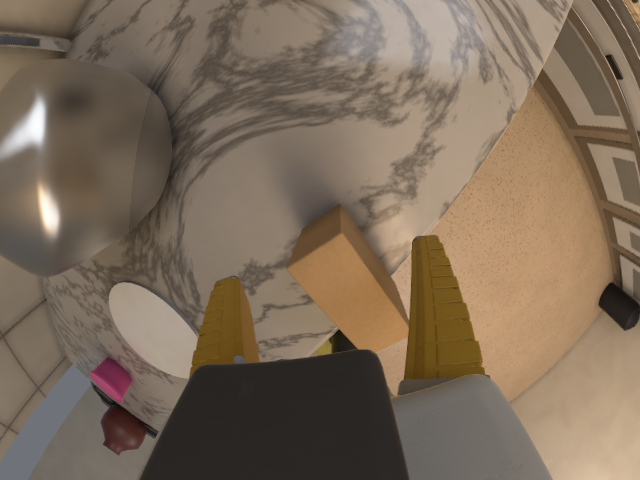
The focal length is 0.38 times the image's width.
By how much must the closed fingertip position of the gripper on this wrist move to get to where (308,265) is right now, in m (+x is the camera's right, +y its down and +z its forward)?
(-0.014, -0.004, 0.026)

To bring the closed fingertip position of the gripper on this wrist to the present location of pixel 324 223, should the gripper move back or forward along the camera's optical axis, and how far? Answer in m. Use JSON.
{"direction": "forward", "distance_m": 0.071}

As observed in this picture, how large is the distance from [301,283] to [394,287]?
0.127 meters

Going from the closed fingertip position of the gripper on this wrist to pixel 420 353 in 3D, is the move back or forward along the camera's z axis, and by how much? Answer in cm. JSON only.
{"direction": "back", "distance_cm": 10.3}

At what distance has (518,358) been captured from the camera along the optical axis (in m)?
1.570

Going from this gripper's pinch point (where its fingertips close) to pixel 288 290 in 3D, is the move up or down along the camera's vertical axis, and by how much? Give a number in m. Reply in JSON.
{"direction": "down", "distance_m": 0.044}

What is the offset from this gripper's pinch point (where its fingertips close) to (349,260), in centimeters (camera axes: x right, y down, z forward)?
(1.8, -0.8, 2.2)

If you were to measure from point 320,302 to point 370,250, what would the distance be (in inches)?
3.59

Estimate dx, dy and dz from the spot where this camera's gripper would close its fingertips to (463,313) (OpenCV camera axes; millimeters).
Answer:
(46, 1, -95)

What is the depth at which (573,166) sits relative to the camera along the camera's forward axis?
939 millimetres

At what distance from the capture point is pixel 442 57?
7.84 inches

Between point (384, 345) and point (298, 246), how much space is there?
13.1 centimetres

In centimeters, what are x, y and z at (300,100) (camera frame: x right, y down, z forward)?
(-2.1, -15.2, 23.4)

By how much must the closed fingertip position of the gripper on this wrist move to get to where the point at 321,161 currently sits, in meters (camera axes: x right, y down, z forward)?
(-0.003, -0.111, 0.091)

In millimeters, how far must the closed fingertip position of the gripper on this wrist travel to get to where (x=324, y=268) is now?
26

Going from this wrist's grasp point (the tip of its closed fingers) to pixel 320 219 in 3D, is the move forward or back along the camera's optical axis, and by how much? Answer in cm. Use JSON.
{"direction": "forward", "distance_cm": 9.9}

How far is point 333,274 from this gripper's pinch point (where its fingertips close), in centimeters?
2.9

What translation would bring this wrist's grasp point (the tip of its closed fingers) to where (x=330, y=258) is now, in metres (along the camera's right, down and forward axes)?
(0.003, -0.010, 0.023)

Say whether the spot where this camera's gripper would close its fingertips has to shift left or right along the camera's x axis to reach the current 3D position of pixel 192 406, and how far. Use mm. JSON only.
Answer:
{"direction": "left", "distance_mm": 23}

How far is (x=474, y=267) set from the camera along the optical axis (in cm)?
126.0
